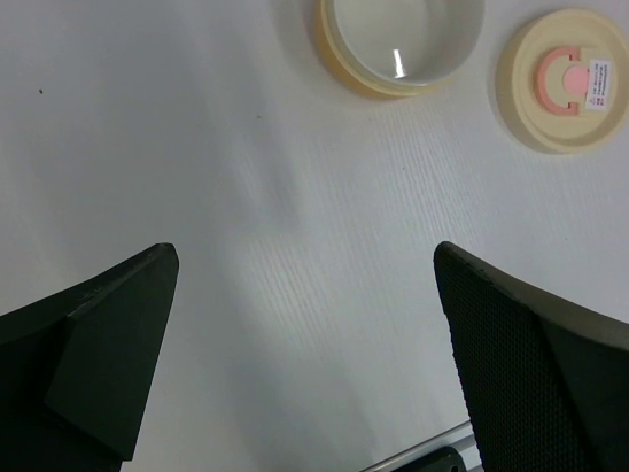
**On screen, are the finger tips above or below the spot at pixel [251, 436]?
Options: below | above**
above

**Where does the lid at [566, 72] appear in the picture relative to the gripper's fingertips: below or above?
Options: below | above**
above

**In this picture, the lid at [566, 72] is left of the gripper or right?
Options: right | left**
right

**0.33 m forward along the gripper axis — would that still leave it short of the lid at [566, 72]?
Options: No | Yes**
No

